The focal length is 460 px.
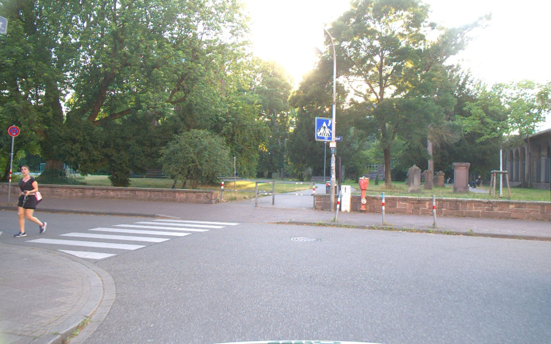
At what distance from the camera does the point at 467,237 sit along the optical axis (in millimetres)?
11267

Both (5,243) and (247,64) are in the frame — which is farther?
(247,64)

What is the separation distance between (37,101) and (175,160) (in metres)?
7.39

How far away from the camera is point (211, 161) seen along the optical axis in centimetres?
2091

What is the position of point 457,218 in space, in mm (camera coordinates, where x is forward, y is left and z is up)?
(15003, -5726, -1514)

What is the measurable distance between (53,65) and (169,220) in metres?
13.1

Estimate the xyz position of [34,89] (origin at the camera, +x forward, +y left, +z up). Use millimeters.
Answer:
(21819, 11575, 3607)

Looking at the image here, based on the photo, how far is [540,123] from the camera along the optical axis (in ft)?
66.6

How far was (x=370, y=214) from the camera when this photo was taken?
1575 centimetres

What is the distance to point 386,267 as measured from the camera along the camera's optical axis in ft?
23.9

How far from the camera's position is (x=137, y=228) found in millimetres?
12082

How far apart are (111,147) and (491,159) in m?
43.5

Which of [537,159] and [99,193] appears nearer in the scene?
[99,193]

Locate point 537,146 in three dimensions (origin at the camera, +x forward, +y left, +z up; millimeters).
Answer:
(52601, -29260, 2523)

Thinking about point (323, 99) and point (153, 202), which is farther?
point (323, 99)

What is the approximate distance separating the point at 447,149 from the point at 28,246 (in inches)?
1933

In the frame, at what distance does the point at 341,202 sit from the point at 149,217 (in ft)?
23.2

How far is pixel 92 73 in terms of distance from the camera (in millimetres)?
25481

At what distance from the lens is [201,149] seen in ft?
69.7

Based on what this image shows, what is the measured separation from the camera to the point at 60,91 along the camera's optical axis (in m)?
24.6

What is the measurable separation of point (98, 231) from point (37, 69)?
1251cm

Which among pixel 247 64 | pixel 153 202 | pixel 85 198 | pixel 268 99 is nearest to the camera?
pixel 153 202

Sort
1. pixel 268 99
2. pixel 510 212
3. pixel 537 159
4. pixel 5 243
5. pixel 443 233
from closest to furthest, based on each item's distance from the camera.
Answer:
1. pixel 5 243
2. pixel 443 233
3. pixel 510 212
4. pixel 537 159
5. pixel 268 99
